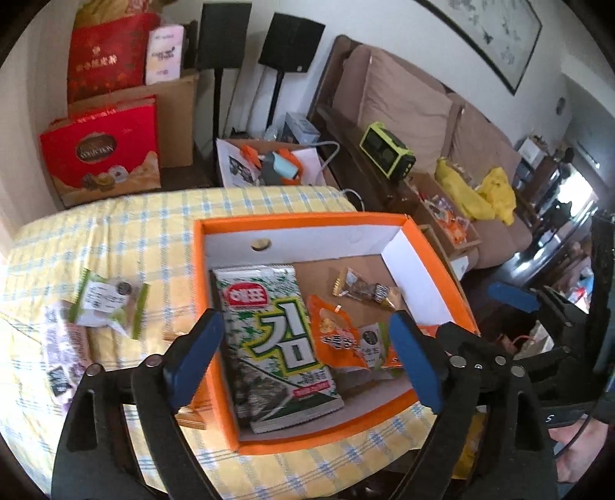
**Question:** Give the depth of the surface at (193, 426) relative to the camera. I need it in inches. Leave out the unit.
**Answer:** 5.5

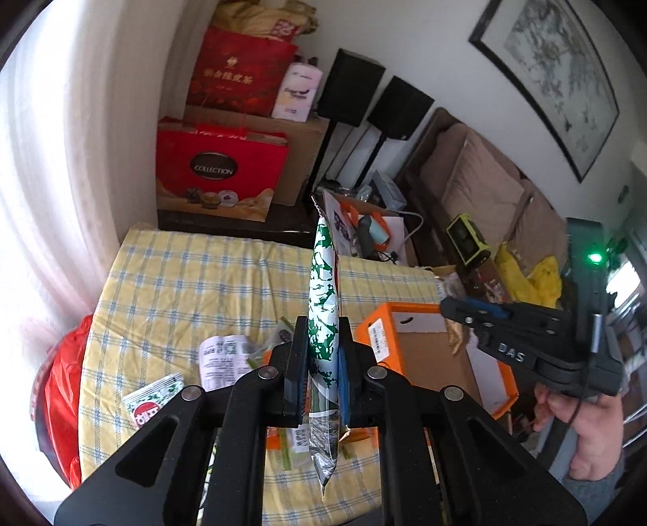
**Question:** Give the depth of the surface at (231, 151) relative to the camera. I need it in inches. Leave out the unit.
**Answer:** 19.5

